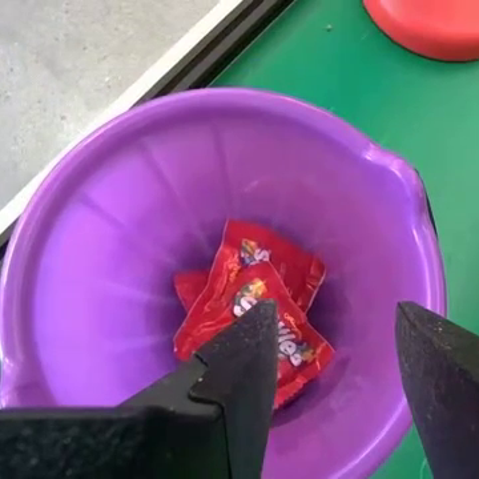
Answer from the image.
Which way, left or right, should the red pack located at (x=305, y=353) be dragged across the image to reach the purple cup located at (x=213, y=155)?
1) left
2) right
1

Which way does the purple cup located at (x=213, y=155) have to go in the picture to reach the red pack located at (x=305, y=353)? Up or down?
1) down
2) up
1

